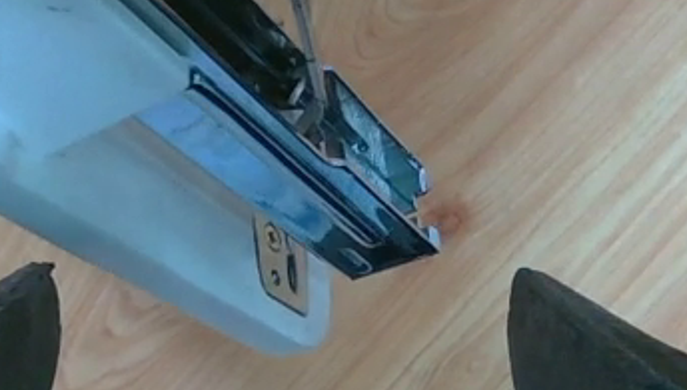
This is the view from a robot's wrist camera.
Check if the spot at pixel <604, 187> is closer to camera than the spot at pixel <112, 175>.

No

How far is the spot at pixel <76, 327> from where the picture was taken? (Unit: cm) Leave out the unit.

26.3

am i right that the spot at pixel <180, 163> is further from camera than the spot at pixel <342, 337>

No

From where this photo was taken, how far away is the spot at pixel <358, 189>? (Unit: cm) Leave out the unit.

11.0

